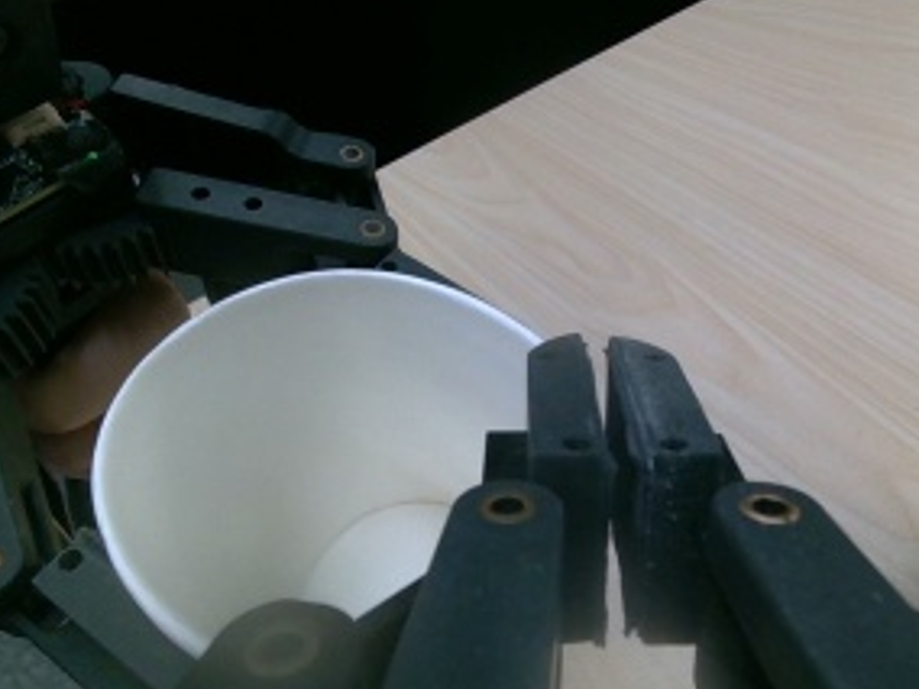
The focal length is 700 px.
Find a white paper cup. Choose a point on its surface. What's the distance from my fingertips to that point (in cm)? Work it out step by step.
Where the fingertips would meet: pixel (587, 406), depth ≈ 11.2 cm
White paper cup: pixel (302, 418), depth ≈ 11.8 cm
Forward = object depth - fingertip depth = 11.8 - 11.2 = 0.6 cm
Right of the fingertips ≈ -4.7 cm
Down from the fingertips ≈ 0.3 cm
Straight-line distance = sqrt(forward^2 + right^2 + down^2) = sqrt(0.6^2 + (-4.7)^2 + 0.3^2) = 4.7 cm
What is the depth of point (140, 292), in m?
0.151
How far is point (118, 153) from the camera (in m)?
0.130
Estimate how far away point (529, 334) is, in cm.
10.5
